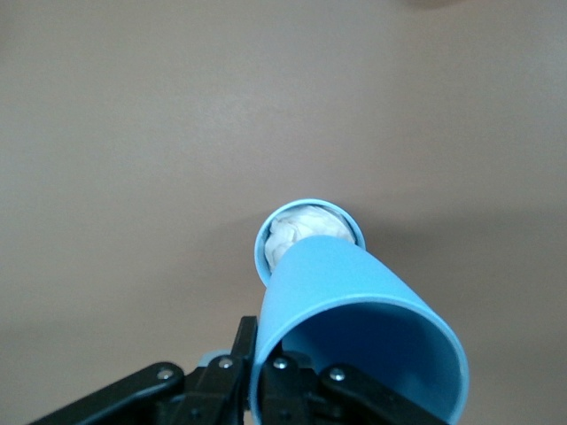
Q: The blue cup at x=354, y=332 vs the spot at pixel x=430, y=406: how much deeper into the scene is the first? Use m.
A: 0.060 m
Q: So is the spot at pixel x=245, y=71 further from the camera than 0.2 m, would you say?
A: yes
Q: What's the as-the-crow-flies distance from the spot at pixel x=534, y=310 to the blue cup at x=354, y=332? Use m.
A: 0.261 m
Q: Compute the depth of the spot at pixel x=33, y=152 in camera coordinates. Use m.
A: 0.355 m
Q: please estimate depth for the spot at pixel x=220, y=158
Use m.
A: 0.344 m
